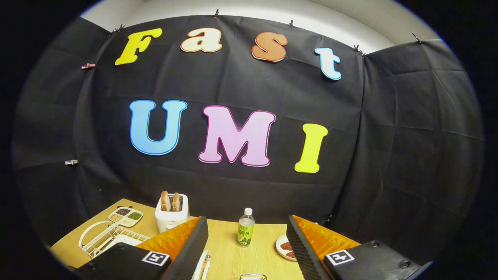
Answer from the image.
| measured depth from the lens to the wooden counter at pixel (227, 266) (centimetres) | 38 |
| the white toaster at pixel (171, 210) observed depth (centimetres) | 50 |
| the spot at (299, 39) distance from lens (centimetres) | 76 |
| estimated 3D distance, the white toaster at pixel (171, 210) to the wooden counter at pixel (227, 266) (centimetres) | 31 |
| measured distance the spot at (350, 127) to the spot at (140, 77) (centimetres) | 121 |
